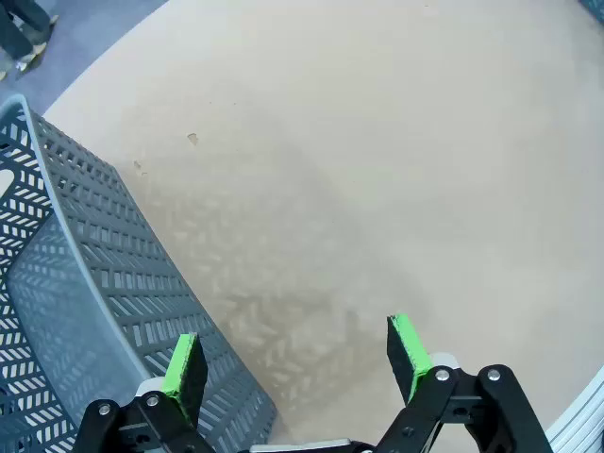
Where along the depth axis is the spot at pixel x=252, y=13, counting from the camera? Around 298 millimeters.
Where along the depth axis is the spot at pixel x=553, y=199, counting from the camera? Around 241 millimeters.
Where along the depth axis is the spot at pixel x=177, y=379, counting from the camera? Around 101 millimeters.
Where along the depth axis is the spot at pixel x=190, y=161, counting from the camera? Around 279 millimeters.
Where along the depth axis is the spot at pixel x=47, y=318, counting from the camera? Around 269 millimeters.
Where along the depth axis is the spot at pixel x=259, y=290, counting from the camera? Around 257 millimeters.
